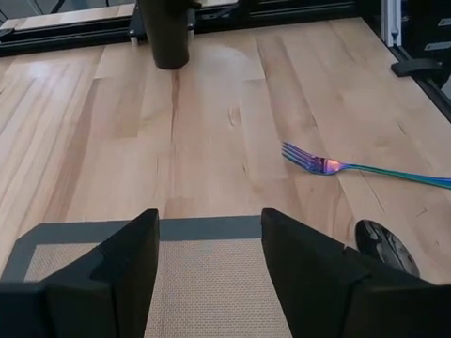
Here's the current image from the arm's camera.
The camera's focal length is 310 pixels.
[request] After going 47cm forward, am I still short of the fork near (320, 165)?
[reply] no
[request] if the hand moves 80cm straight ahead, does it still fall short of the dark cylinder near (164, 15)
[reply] no
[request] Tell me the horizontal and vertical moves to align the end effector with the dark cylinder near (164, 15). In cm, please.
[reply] left: 4.0cm; up: 11.8cm
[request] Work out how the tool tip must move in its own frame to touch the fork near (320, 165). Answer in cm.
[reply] right: 14.0cm; down: 5.3cm; forward: 22.2cm
